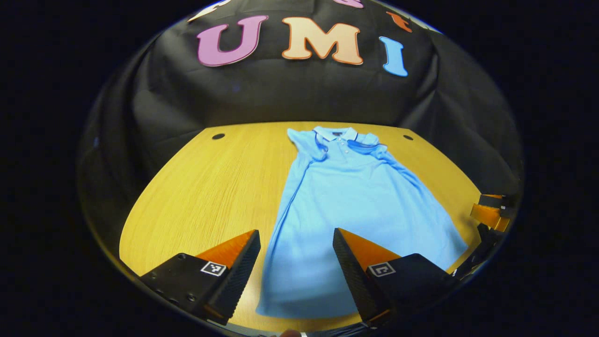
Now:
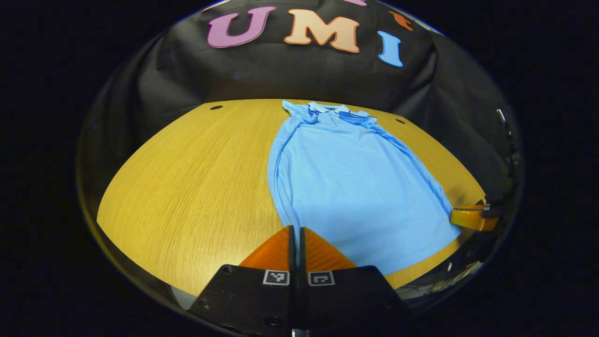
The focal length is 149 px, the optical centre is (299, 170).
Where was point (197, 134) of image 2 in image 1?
[202, 177]
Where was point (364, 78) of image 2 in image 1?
[369, 93]
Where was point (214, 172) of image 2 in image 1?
[230, 231]
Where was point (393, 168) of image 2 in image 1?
[403, 210]
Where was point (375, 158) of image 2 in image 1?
[386, 200]
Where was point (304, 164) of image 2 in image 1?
[318, 220]
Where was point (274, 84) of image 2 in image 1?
[276, 106]
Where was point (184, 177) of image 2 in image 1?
[201, 235]
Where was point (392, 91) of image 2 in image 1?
[398, 104]
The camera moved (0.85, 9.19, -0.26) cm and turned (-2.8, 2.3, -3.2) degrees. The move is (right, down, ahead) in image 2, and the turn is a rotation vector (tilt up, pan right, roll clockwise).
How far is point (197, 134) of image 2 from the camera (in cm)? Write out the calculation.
Match in image 1: (202, 177)
Lens distortion: too large to triangulate
Estimated depth ≈ 30.1 cm
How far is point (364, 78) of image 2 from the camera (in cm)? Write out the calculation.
Match in image 1: (369, 93)
Lens distortion: too large to triangulate
Estimated depth ≈ 52.4 cm
